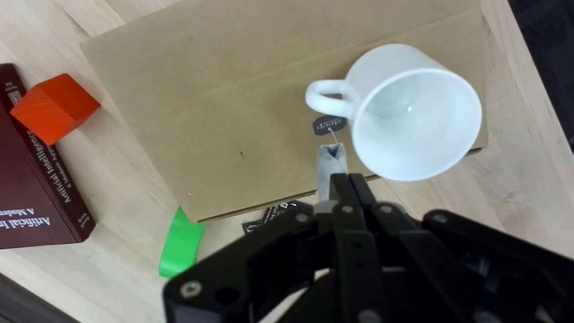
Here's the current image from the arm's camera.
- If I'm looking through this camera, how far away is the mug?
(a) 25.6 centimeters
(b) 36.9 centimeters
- (a)
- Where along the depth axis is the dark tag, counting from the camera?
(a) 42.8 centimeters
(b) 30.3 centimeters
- (b)
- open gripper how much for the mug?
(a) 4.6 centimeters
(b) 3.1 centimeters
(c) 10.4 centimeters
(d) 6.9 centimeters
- (d)
